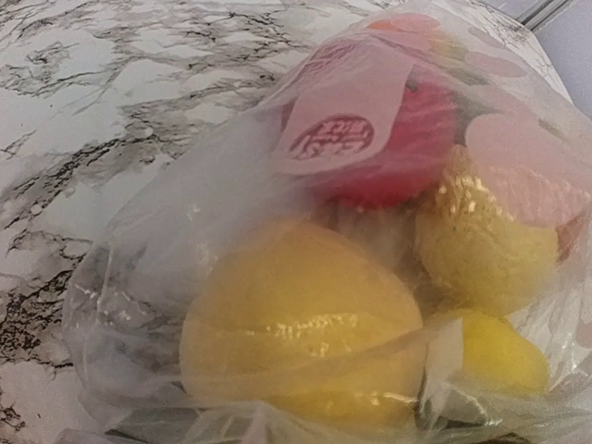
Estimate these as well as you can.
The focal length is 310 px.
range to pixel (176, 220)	12.7 centimetres
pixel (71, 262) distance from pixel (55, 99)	9.0 centimetres
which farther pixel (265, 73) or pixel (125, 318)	Pixel (265, 73)
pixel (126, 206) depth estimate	12.3 centimetres
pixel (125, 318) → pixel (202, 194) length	6.3 centimetres
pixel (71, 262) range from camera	11.0 centimetres
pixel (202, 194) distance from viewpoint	13.2 centimetres
